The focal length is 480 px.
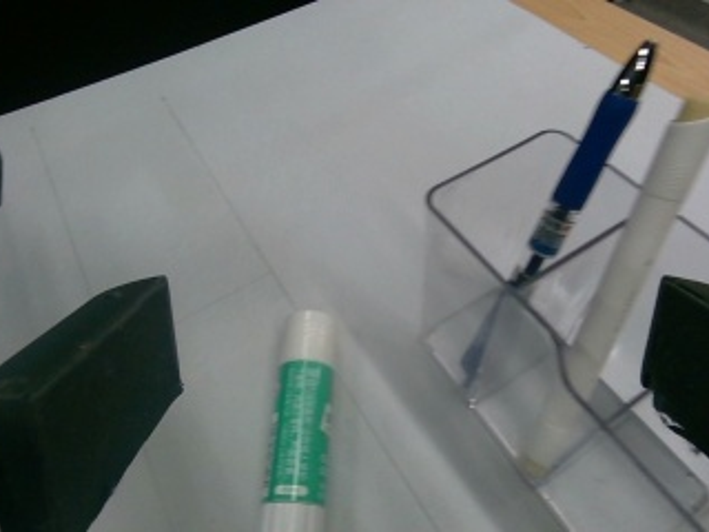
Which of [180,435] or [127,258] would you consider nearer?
[180,435]

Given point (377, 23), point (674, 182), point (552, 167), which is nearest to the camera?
point (674, 182)

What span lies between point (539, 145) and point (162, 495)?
209 mm

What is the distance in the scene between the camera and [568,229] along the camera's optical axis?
0.169m

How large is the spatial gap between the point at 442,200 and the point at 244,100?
25.2 centimetres

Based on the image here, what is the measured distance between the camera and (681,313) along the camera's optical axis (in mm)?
81

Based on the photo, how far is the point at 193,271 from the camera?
10.86 inches

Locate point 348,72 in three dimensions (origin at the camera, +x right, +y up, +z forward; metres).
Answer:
(-0.004, 0.151, 0.374)

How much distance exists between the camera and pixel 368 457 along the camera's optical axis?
20.9 centimetres

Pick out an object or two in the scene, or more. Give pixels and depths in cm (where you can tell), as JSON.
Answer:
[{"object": "clear holder", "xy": [470, 209]}, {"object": "blue pen", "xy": [572, 189], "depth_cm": 16.1}, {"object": "glue stick", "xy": [300, 426], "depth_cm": 19.5}]

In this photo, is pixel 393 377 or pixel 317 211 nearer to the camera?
pixel 393 377

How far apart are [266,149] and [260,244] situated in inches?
3.26

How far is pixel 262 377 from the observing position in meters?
0.235

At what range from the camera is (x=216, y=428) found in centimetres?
22.2

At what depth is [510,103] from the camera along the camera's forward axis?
0.338 metres

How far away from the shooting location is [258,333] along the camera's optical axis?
24.9 centimetres

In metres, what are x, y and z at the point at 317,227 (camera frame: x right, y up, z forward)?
(-0.021, 0.023, 0.287)

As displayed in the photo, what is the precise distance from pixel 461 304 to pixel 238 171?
0.204 meters
